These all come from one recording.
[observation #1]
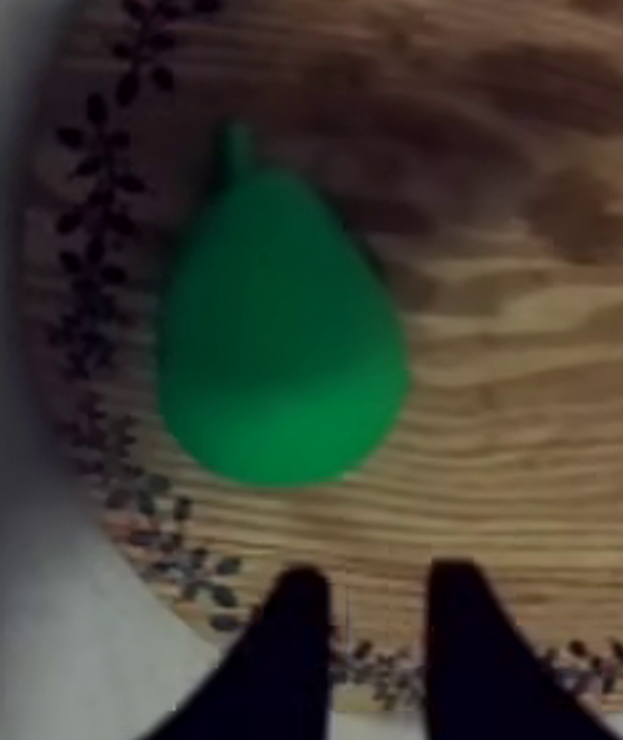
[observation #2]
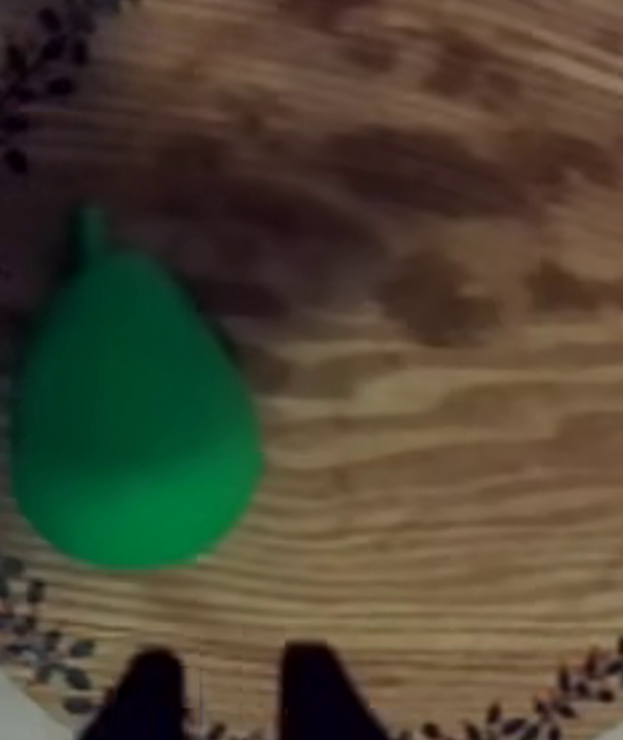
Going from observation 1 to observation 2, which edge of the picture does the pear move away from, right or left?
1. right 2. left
1. right

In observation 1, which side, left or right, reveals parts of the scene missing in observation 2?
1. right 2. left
2. left

